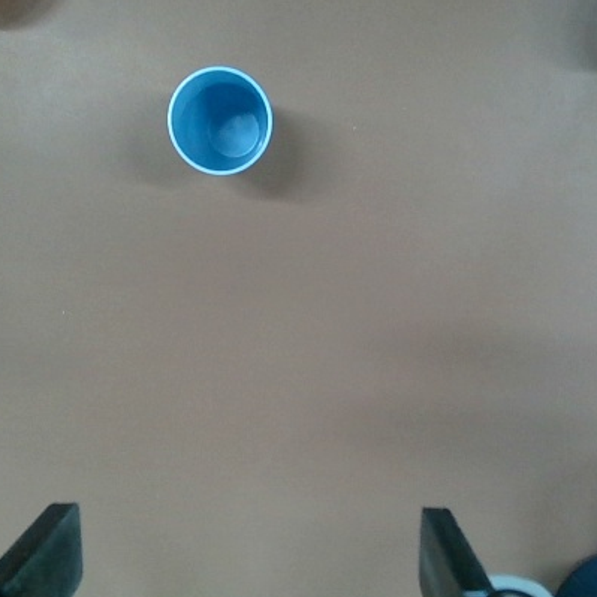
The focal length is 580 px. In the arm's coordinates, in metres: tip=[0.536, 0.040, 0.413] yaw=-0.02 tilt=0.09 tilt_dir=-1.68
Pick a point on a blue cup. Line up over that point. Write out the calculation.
Blue cup: at (219, 112)
Spot straight below the gripper: (281, 285)
Error right in the image ~ -0.054 m
Error up in the image ~ 0.163 m
Image right, in the arm's axes = (cos(yaw), sin(yaw)) = (cos(-0.02), sin(-0.02)) = (1.000, -0.020)
Image up, in the arm's axes = (-sin(yaw), cos(yaw)) = (0.020, 1.000)
Move = error right * image right + error up * image up = -0.054 * (1.000, -0.020) + 0.163 * (0.020, 1.000) = (-0.051, 0.164) m
New position = tip + move = (0.536, 0.040) + (-0.051, 0.164) = (0.485, 0.204) m
Length of the move = sqrt((-0.051)**2 + 0.164**2) = 0.172 m
Lined up to begin with (within 0.02 m)? 0.172 >= 0.02, so no
